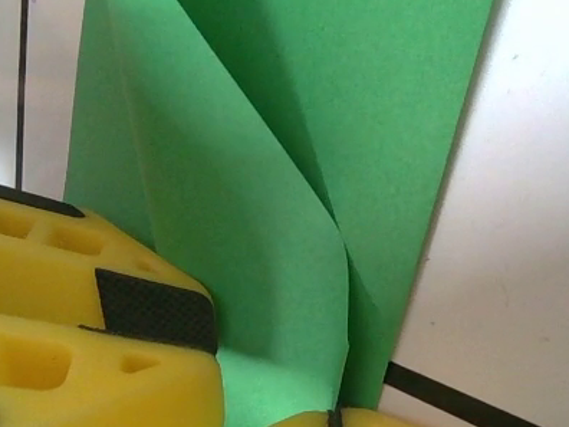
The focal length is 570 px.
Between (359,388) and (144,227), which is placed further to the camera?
(144,227)

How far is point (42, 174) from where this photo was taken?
6.03 inches

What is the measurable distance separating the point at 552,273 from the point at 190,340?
6.7cm

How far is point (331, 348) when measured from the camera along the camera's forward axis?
93mm

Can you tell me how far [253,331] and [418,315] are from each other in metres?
0.034

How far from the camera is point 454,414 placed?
80mm

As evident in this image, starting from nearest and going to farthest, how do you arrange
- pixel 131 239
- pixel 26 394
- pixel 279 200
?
1. pixel 26 394
2. pixel 279 200
3. pixel 131 239

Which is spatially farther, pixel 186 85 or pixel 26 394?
pixel 186 85

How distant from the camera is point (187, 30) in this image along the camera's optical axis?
97 millimetres

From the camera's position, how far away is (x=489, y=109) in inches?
2.92

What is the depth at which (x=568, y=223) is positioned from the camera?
0.224 ft

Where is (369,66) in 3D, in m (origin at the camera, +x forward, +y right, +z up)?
(0.085, 0.013, 0.022)

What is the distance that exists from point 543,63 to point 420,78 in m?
0.017

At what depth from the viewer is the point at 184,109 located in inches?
4.00

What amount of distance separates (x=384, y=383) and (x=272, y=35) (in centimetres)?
6.0

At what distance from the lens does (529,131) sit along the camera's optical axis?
0.071 meters

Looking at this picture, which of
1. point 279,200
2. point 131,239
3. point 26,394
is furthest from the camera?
point 131,239

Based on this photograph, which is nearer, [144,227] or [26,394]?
[26,394]

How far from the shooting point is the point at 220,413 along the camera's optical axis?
0.092m

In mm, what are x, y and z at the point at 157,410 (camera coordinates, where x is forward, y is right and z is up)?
(80, -18, -28)

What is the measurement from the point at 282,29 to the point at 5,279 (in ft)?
0.209

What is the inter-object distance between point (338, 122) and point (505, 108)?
0.026 meters

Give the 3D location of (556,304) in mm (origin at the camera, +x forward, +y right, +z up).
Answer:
(69, 35, -12)
